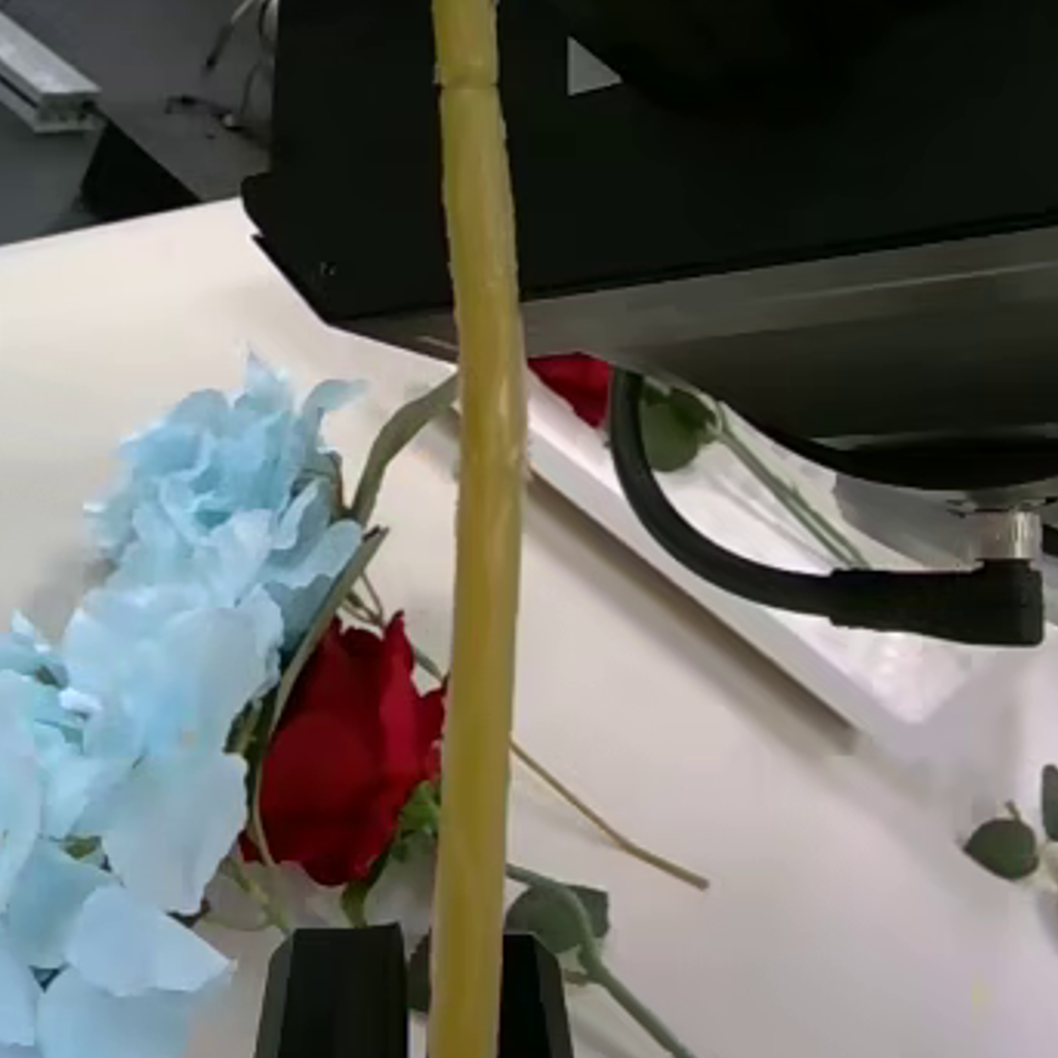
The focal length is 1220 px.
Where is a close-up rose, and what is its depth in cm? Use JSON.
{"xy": [359, 735], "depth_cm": 37.1}
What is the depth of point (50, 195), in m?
2.35
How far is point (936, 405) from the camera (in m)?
0.13
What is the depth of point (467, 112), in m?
0.08
